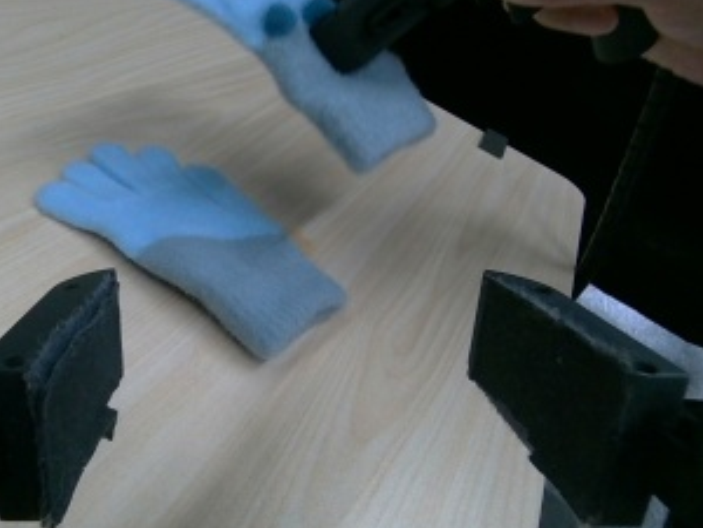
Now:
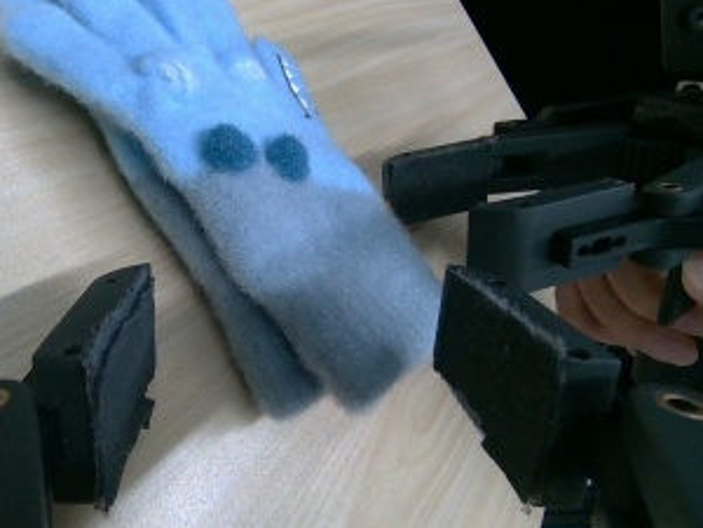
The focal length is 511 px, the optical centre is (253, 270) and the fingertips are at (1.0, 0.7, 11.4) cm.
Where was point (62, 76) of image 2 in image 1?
[71, 217]
